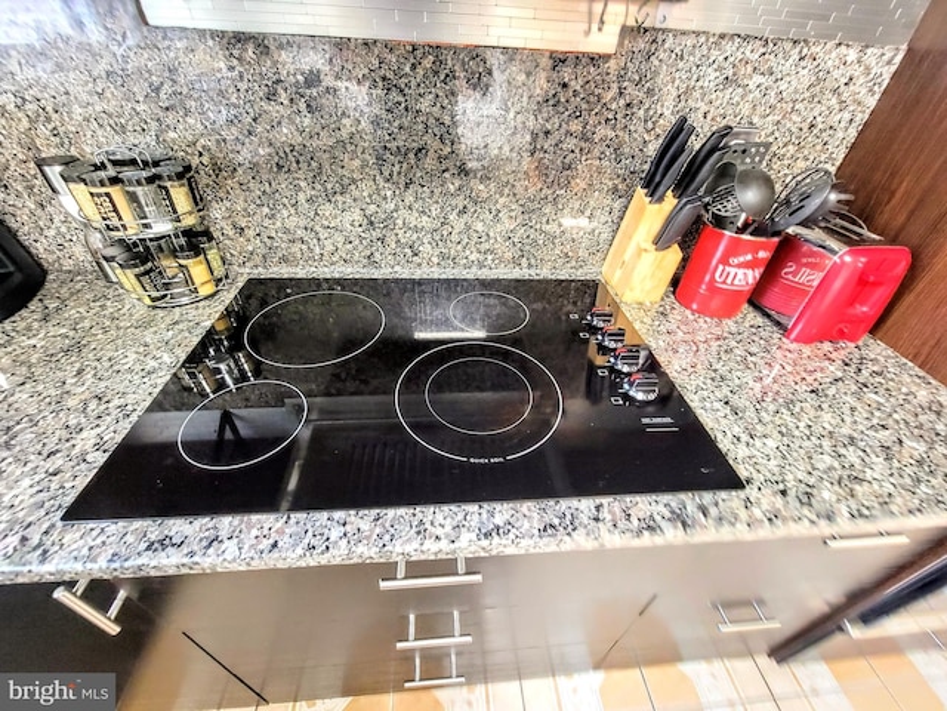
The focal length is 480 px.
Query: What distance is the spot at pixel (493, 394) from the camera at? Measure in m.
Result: About 0.645 m
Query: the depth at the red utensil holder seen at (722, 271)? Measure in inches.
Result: About 28.9 in
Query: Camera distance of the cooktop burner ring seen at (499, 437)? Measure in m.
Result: About 0.584 m
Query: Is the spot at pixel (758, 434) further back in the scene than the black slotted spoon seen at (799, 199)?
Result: No
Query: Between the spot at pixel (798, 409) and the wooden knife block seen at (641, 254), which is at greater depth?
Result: The wooden knife block seen at (641, 254)
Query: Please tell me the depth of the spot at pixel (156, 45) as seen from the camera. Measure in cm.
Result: About 63.4 cm
